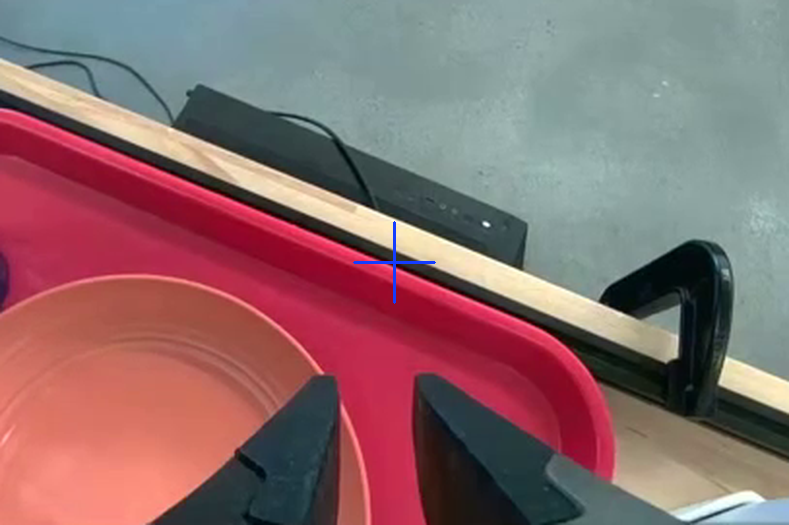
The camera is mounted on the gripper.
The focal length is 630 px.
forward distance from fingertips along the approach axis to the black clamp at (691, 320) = 21 cm
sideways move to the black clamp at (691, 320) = right: 19 cm
